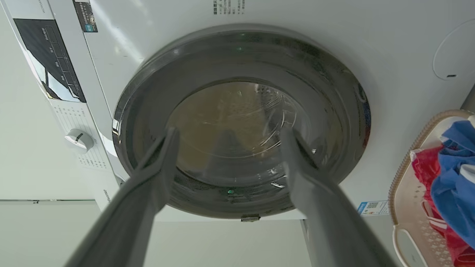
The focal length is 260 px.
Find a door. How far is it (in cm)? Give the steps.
Pixel: (326, 92)
Edges: (112, 122), (370, 122)
Apparent span = 370 − 112 = 258 px
Physical span ≈ 46.0 cm
Depth = focal length × physical span / apparent span = 260 × 46.0 / 258 = 46.4 cm
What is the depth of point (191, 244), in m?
1.37
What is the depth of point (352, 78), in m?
0.41
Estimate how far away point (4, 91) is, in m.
1.11
